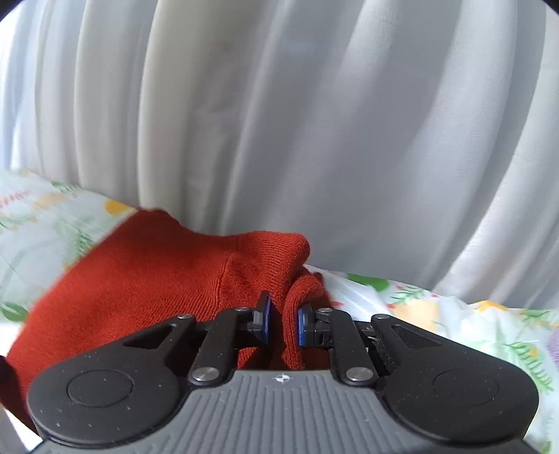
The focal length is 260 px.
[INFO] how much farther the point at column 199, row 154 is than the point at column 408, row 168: 5.4 centimetres
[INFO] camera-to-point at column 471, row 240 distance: 31.2 centimetres
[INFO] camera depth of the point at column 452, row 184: 28.2 centimetres
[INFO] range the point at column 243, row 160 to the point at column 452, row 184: 28.1 centimetres
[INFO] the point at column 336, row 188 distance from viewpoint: 32.9 centimetres
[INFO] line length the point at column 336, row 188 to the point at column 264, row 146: 10.8 centimetres
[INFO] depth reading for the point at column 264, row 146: 31.7 centimetres
